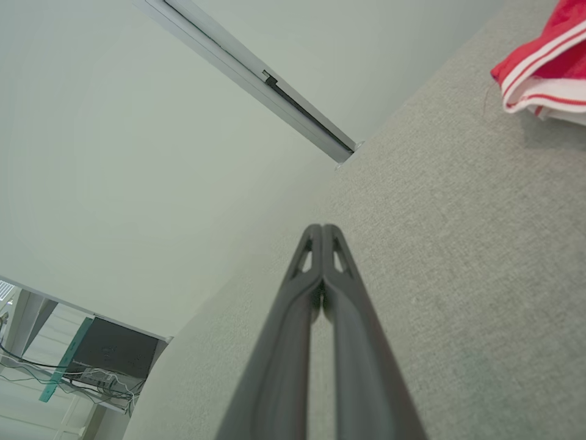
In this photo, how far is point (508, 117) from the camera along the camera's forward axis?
19.7 cm

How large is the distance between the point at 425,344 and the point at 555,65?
16.9cm

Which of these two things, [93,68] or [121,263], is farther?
[121,263]

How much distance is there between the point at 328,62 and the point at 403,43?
14.9 centimetres

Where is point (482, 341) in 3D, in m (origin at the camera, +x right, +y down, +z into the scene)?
(0.095, 0.061, 0.140)

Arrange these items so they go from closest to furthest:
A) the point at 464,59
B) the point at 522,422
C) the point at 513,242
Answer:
1. the point at 522,422
2. the point at 513,242
3. the point at 464,59

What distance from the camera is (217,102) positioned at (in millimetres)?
656

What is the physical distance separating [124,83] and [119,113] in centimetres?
7.0

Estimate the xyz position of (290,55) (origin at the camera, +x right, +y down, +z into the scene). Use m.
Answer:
(-0.005, -0.325, 0.589)

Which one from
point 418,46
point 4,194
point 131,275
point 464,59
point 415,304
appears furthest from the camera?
point 131,275

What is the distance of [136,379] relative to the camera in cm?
185.4

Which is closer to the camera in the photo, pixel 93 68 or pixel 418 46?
pixel 418 46

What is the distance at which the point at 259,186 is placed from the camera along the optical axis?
2.518ft

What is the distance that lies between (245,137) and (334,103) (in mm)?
216

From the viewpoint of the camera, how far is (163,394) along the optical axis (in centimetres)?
49.4

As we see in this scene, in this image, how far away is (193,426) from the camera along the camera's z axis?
345 millimetres

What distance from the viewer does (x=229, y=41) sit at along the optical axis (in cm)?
58.6

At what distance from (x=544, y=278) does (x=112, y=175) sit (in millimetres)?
863

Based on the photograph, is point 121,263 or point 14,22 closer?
point 14,22

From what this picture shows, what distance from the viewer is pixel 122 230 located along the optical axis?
875 millimetres

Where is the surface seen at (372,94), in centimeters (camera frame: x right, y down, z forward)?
(16.9, -26.9, 62.0)

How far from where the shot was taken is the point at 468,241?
0.174 metres
